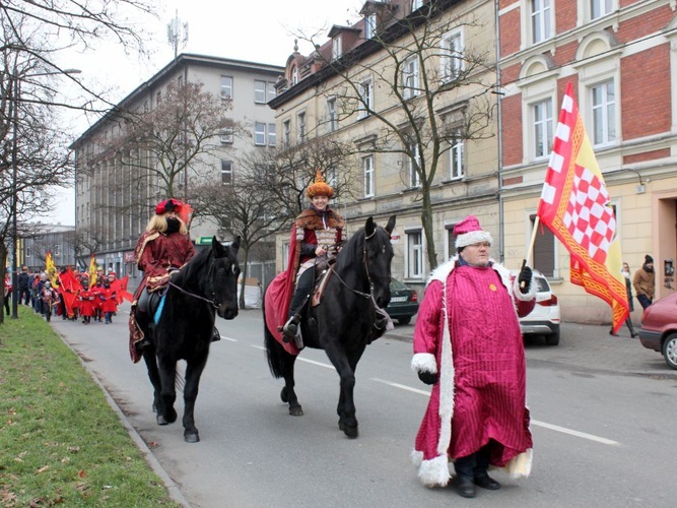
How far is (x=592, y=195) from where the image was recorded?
7.40 meters

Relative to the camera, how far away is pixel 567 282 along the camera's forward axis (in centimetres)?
2104

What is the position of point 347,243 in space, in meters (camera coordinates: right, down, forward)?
(0.09, -0.10, 6.64)

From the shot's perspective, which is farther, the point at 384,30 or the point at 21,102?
the point at 384,30

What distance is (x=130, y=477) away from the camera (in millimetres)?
4826

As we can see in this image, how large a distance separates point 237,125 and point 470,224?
35.1m

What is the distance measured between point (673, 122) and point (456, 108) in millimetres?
9645

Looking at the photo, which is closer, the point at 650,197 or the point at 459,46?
the point at 650,197

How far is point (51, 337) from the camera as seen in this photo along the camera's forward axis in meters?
16.3

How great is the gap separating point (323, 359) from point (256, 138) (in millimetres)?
47212

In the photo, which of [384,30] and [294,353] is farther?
[384,30]

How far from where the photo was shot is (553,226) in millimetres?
6567

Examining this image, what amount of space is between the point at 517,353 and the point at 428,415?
2.42ft

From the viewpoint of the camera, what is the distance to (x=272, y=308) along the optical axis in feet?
25.1

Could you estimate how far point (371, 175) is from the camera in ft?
109

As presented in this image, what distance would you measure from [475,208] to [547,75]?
562cm

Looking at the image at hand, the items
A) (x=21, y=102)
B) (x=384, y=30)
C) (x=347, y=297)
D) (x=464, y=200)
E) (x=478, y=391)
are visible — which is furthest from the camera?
(x=464, y=200)

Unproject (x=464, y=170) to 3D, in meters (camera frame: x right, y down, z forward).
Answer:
(4.84, -3.22, 26.28)

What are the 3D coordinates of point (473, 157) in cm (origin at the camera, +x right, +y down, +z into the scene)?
(504, -358, 2551)

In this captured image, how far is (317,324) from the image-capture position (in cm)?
694

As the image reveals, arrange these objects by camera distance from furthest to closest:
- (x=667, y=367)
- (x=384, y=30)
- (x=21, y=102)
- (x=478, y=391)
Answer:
(x=384, y=30) > (x=21, y=102) > (x=667, y=367) > (x=478, y=391)

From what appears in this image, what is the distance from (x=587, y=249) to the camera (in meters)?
7.07

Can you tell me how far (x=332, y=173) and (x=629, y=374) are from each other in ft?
60.6
